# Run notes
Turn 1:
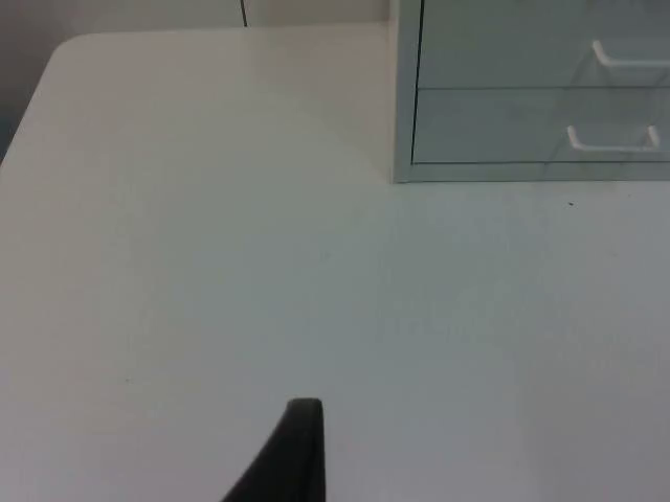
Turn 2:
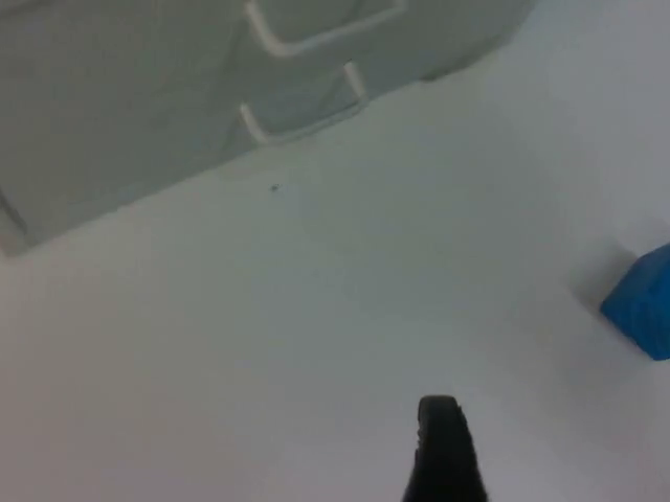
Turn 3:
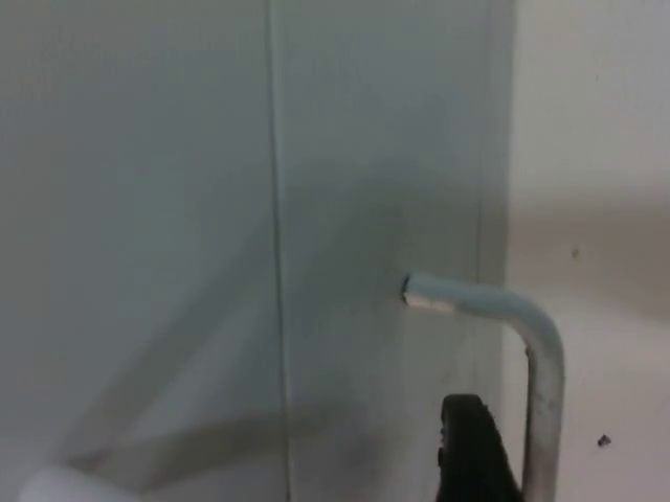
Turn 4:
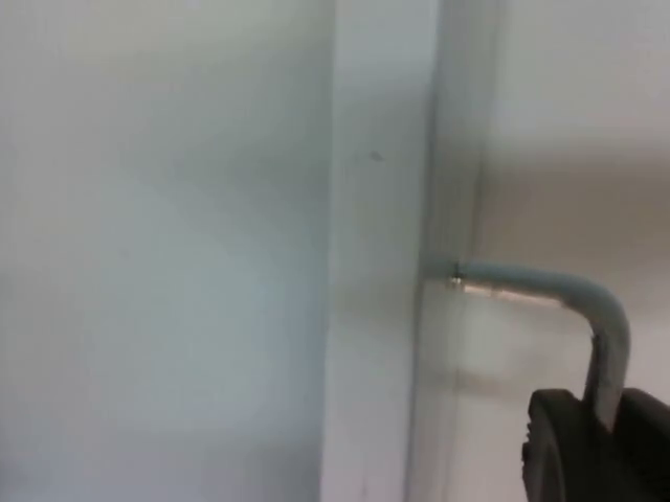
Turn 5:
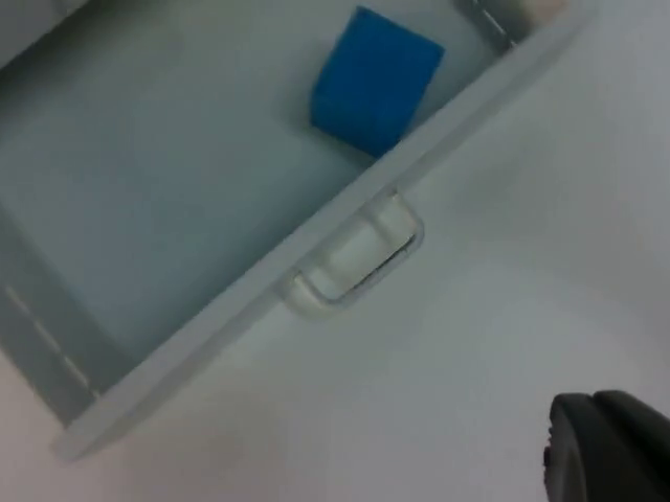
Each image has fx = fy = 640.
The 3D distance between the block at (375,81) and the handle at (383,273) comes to 10.3 cm.
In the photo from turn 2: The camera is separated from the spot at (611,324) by 39.9 cm.
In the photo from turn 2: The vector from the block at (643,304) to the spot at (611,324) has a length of 3.2 cm.
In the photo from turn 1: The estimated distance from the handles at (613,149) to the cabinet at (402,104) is 18.3 cm.
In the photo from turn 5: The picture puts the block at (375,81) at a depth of 32.8 cm.
